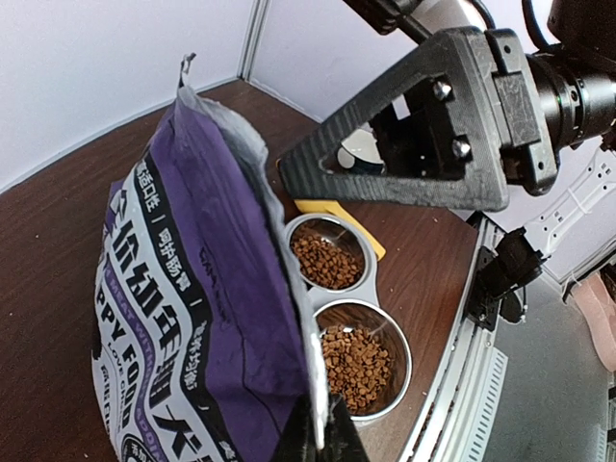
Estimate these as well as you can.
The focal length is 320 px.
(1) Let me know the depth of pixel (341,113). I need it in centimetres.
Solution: about 10.2 cm
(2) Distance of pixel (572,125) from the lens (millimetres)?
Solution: about 121 mm
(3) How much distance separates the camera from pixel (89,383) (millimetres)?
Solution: about 276 mm
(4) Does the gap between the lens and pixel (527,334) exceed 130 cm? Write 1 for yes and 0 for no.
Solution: 0
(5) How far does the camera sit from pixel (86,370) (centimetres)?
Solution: about 28.4 cm
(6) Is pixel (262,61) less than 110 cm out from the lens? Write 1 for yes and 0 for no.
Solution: 1
